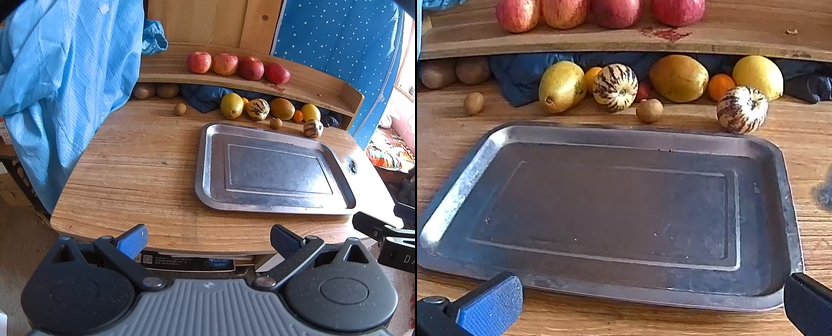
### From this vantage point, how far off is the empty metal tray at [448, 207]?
approximately 340 millimetres

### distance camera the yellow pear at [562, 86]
approximately 444 millimetres

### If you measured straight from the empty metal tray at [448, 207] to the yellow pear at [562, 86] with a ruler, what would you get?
approximately 186 millimetres

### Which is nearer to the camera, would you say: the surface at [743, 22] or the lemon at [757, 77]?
the lemon at [757, 77]

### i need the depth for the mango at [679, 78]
approximately 450 millimetres

